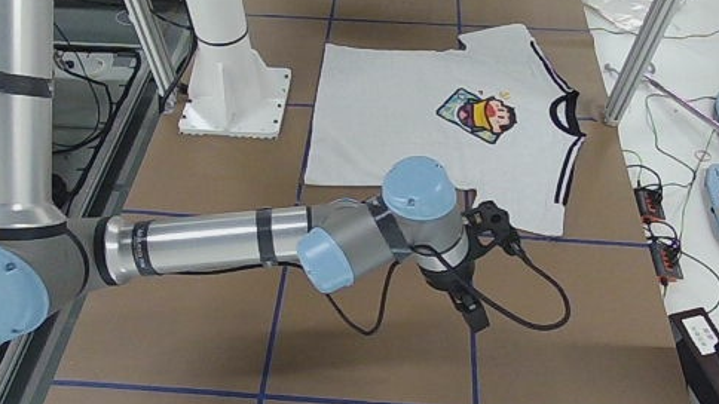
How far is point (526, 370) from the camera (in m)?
1.055
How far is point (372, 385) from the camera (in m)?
1.034
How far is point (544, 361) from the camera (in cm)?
106.2
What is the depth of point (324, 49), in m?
1.615
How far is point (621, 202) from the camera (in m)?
1.293
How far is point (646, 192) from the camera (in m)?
1.385
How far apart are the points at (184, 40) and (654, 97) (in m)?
1.351
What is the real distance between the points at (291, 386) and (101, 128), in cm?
191.4
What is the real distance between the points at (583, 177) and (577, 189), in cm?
4.6
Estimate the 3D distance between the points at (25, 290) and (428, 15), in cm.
149.4
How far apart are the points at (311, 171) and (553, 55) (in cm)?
83.4
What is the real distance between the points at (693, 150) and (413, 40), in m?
0.856
